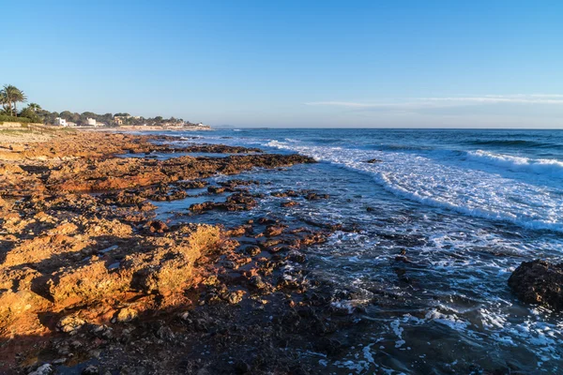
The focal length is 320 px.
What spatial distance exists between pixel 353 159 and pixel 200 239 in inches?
871

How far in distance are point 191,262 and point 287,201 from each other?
665cm

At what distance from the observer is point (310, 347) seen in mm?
4160

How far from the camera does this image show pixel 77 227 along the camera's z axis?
696 centimetres

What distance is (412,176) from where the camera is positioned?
1758 cm

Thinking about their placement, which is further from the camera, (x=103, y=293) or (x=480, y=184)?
(x=480, y=184)

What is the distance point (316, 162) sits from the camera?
26.0 meters

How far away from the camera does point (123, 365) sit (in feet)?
12.1

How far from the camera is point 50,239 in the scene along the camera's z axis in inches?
244

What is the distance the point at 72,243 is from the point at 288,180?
12217 mm

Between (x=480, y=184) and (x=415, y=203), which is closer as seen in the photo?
(x=415, y=203)

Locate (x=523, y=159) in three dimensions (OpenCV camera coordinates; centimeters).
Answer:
(1648, -189, 2161)

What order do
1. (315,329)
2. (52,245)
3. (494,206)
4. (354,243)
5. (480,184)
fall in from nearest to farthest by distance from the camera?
1. (315,329)
2. (52,245)
3. (354,243)
4. (494,206)
5. (480,184)

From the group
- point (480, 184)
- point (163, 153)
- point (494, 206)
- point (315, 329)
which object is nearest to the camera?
point (315, 329)

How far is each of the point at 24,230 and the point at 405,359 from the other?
300 inches

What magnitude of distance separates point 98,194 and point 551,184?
19926mm

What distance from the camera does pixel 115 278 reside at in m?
5.05

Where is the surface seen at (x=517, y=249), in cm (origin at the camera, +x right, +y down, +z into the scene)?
(554, 146, 744)

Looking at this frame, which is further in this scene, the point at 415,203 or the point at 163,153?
the point at 163,153

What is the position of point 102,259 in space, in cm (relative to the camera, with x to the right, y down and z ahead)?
(-318, 128, 563)

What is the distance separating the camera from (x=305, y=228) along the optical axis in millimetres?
9023

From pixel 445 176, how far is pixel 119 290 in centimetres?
1709

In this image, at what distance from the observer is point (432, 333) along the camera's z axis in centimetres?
449
